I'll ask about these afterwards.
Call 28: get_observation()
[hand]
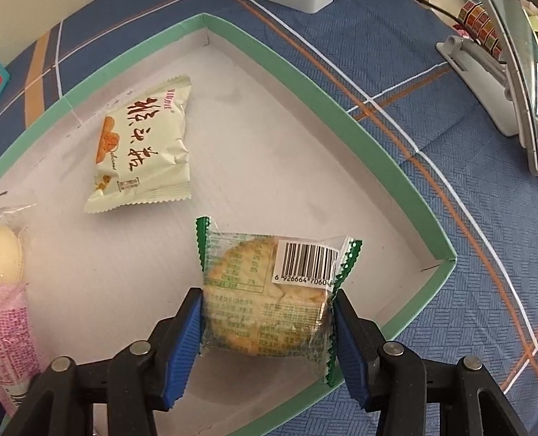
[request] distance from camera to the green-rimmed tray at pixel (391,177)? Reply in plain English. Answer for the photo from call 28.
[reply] Along the camera's viewing axis, the green-rimmed tray at pixel (391,177) is 13 cm out.
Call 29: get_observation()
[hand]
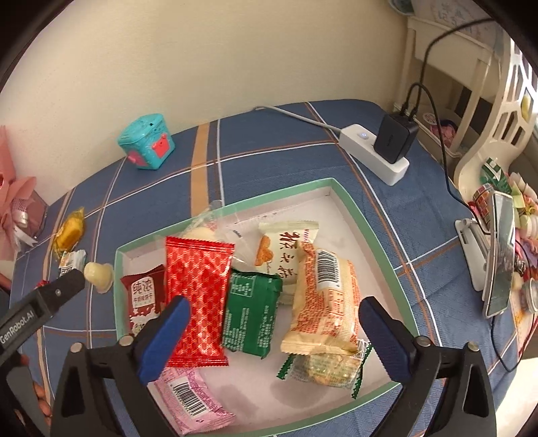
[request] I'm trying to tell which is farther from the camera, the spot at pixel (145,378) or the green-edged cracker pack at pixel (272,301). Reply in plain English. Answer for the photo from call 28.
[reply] As for the spot at pixel (145,378) and the green-edged cracker pack at pixel (272,301), the farther away is the green-edged cracker pack at pixel (272,301).
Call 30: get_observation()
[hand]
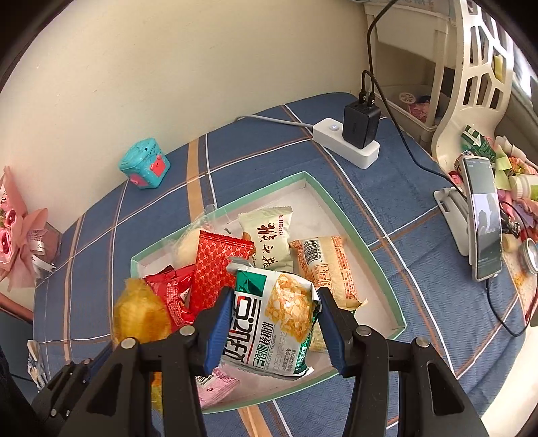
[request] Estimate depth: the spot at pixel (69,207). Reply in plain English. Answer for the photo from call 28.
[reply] The distance between the lens and the spot at pixel (69,207) is 15 cm.
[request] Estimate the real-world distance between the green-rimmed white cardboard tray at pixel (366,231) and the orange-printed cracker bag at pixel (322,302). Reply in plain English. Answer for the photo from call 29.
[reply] The orange-printed cracker bag at pixel (322,302) lies at a distance from the green-rimmed white cardboard tray at pixel (366,231) of about 10 cm.
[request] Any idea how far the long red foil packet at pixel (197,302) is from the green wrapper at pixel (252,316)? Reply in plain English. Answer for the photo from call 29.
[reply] Measured point to point, the long red foil packet at pixel (197,302) and the green wrapper at pixel (252,316) are 5 cm apart.
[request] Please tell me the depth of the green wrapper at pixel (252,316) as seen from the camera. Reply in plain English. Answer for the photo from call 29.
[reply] The distance from the camera to the green wrapper at pixel (252,316) comes out to 16 cm.
